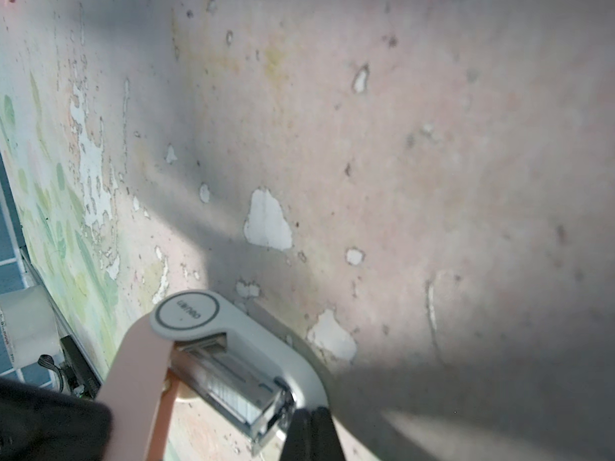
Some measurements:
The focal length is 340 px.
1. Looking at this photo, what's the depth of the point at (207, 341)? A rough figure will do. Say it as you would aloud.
one hundred eight millimetres
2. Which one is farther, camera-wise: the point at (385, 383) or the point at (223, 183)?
the point at (223, 183)
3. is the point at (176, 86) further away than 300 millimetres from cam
nope
